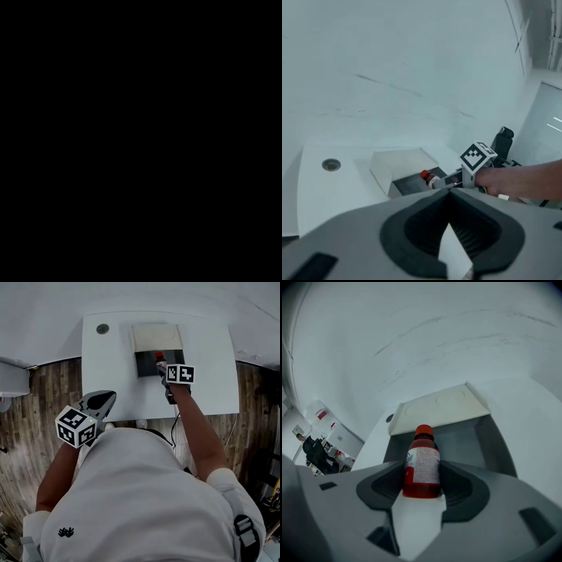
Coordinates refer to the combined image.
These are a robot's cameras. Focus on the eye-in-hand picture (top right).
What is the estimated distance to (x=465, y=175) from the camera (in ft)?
0.921

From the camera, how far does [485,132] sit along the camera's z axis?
1.324 metres

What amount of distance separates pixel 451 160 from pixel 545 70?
2.454m

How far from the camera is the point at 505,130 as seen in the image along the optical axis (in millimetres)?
1649

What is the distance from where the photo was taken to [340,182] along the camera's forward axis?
1.128ft

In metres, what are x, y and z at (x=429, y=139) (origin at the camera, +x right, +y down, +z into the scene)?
(0.049, -0.002, 0.787)

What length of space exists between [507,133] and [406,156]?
187.9 centimetres

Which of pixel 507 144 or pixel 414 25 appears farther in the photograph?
pixel 507 144

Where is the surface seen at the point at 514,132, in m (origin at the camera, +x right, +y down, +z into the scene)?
(1.649, -0.116, 1.727)

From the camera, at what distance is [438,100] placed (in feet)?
2.160

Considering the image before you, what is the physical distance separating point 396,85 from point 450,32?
393 mm

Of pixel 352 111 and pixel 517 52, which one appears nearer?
pixel 352 111

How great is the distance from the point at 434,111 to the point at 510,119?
1.850m

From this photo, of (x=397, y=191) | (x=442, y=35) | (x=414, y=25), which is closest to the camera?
(x=397, y=191)

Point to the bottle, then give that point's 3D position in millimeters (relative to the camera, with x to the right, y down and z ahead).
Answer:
(428, 176), at (19, 119, 380)

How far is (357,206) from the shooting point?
29.9cm

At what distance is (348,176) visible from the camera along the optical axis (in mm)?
377

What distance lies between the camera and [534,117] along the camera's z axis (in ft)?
4.841
